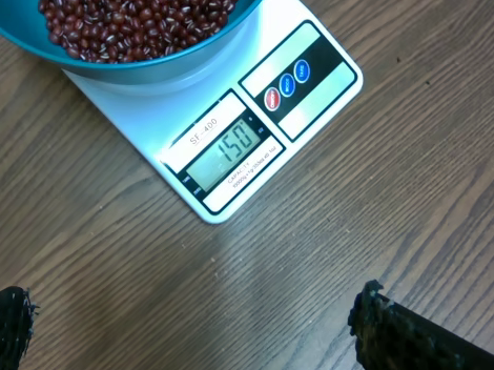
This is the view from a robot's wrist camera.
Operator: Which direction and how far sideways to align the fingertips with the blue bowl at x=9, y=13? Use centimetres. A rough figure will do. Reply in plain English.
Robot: To line the gripper up with the blue bowl at x=9, y=13, it needs to move 10 cm left.
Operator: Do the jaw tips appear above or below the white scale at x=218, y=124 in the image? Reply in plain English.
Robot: In the image, the jaw tips are below the white scale at x=218, y=124.
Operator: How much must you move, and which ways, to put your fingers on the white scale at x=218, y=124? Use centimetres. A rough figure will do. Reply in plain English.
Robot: Relative to the gripper's fingertips, the white scale at x=218, y=124 is positioned 1 cm right, 1 cm up and 15 cm forward.
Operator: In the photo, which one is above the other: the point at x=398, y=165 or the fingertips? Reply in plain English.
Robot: In the photo, the point at x=398, y=165 is above the fingertips.
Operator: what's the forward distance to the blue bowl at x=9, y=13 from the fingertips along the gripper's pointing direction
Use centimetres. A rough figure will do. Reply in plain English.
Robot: Looking down the gripper's axis, the fingertips are behind the blue bowl at x=9, y=13 by 13 cm.
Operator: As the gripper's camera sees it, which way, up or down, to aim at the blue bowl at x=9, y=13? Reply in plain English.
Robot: The gripper, to aim squarely at the blue bowl at x=9, y=13, must move in the image up.
